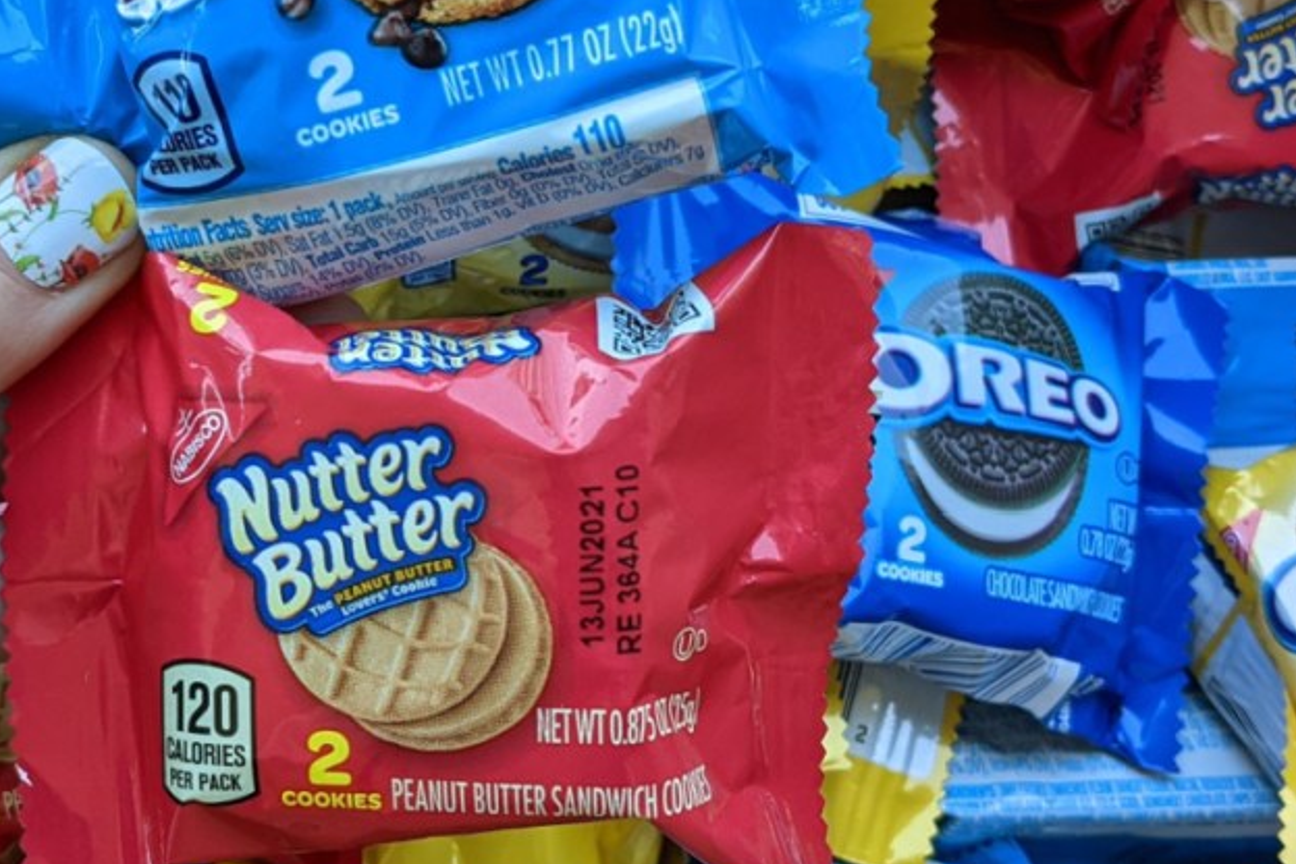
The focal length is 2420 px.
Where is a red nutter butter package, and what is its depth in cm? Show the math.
Pixel: (435, 572)
Endpoints: (13, 640), (860, 501)
Apparent span = sqrt((860 - 13)^2 + (640 - 501)^2) = 858 px
Physical span ≈ 10.0 cm
Depth = focal length * physical span / apparent span = 2420 * 10.0 / 858 = 28.2 cm
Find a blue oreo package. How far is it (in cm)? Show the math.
Pixel: (1006, 462)
Endpoints: (759, 177), (1176, 752)
Apparent span = sqrt((1176 - 759)^2 + (752 - 177)^2) = 710 px
Physical span ≈ 10.2 cm
Depth = focal length * physical span / apparent span = 2420 * 10.2 / 710 = 34.8 cm
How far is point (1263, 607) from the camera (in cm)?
35.0
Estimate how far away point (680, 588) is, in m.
0.279
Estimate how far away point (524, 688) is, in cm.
27.8
